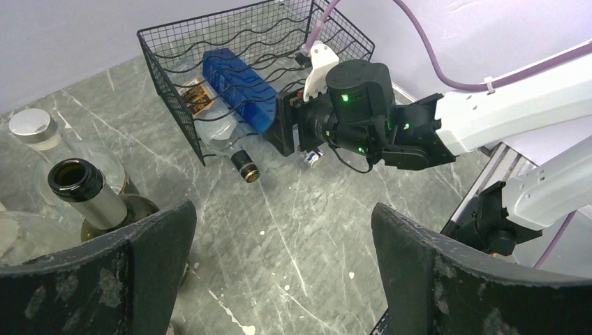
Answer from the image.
In this wrist photo, which way must the wine bottle at (33, 125) be shifted sideways to sit at the horizontal centre?
right

How should the gripper move sideways to line up with the dark bottle at (109, 209): to the left or to the right?
left

If the robot picked up the wine bottle at (33, 125) and carried it over to the dark bottle at (109, 209), would it move up or down in the image?
down

Will moving the gripper forward by 6 centimeters overshoot the wine bottle at (33, 125) at the fingertips? Answer yes or no.
no

